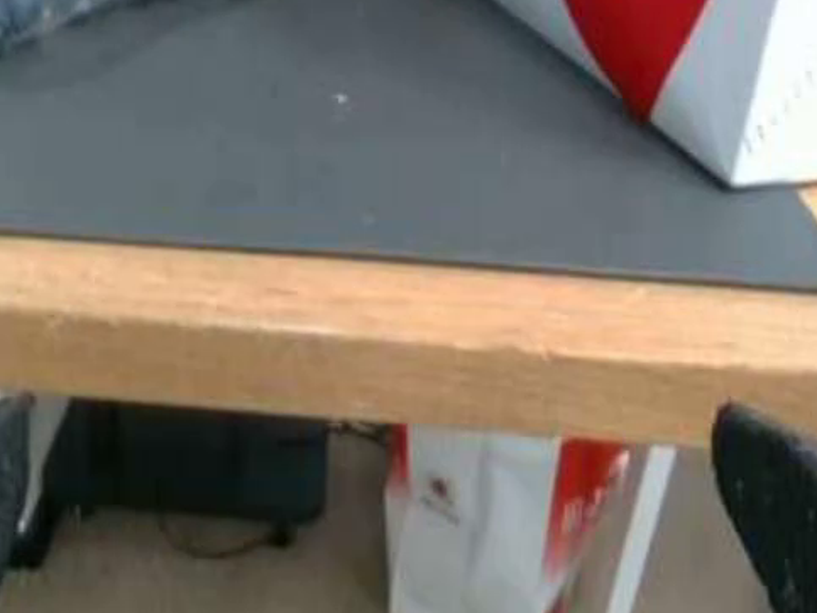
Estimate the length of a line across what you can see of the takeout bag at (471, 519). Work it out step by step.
Physical size ≈ 26.4 cm
Edge pixels: (388, 484), (578, 565)
Size in pixels = √((578 − 388)² + (565 − 484)²) = 207 px
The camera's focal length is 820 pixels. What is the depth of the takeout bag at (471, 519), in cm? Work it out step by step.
Distance = focal length × physical size ÷ size in pixels = 820 × 26.4 ÷ 207 = 104.6 cm
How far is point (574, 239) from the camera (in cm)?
25.9
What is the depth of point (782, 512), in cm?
10.3
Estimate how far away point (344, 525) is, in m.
1.327
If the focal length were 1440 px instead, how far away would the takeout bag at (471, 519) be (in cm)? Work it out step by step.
Distance = focal length × physical size ÷ size in pixels = 1440 × 26.4 ÷ 207 = 183.7 cm
